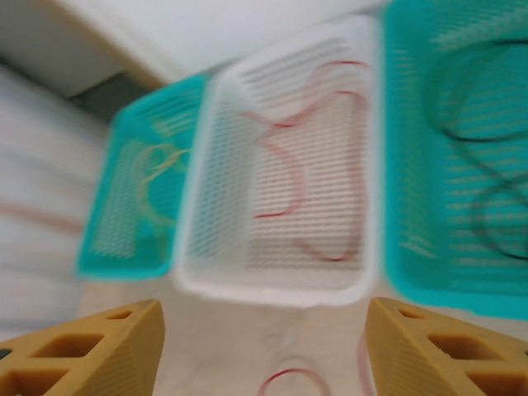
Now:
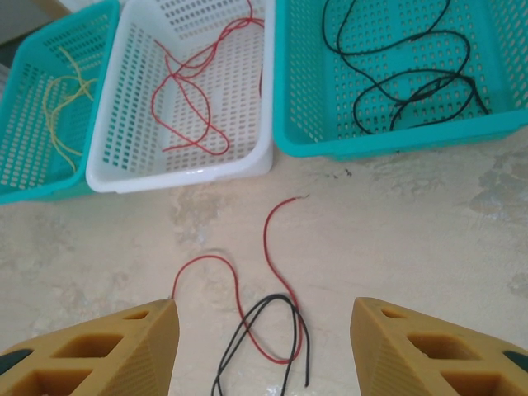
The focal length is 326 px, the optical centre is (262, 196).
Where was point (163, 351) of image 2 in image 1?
on the gripper
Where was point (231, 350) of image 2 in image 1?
out of view
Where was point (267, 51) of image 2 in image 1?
[372, 156]
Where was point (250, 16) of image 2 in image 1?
[342, 88]
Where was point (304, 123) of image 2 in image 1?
[417, 239]
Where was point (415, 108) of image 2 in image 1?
out of view
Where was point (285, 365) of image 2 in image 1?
out of view
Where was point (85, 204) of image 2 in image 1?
[172, 274]
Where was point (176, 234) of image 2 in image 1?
[261, 328]
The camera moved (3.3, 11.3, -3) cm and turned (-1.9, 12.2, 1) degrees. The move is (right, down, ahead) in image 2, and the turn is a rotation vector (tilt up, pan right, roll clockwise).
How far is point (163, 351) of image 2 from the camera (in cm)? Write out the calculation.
Match in image 1: it moves with the camera, so can't triangulate
Depth ≈ 8.3 cm
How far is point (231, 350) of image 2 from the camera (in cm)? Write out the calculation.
Match in image 1: out of view, so can't triangulate
Depth ≈ 38.8 cm
